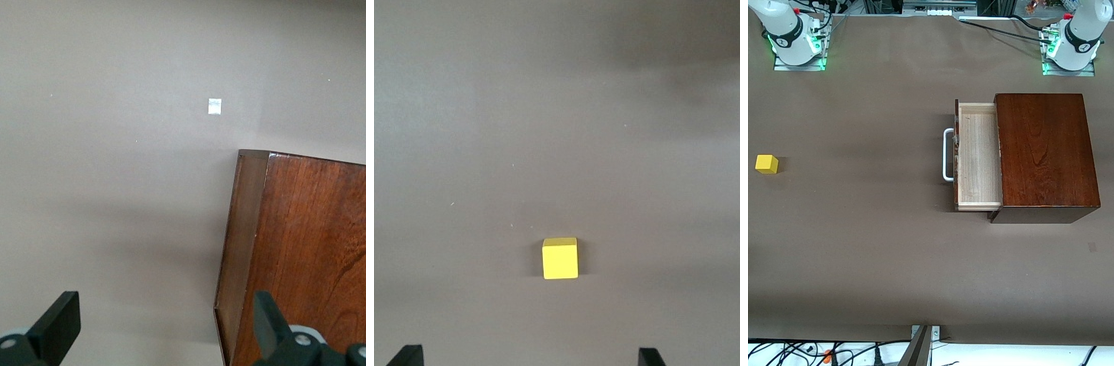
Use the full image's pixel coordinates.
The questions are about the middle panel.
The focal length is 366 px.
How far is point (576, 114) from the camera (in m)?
0.53
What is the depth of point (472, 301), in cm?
59.0
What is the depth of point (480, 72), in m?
0.52
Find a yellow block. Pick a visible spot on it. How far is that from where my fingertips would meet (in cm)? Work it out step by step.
Where the fingertips would meet: pixel (534, 356), depth ≈ 16.4 cm
Yellow block: pixel (558, 260), depth ≈ 52.0 cm
Ahead = object depth − fingertip depth = 52.0 − 16.4 = 35.6 cm
Right of the fingertips ≈ 1.1 cm
Down from the fingertips ≈ -0.9 cm
Distance = √(ahead² + right² + down²) = √(35.6² + 1.1² + (-0.9)²) = 35.6 cm
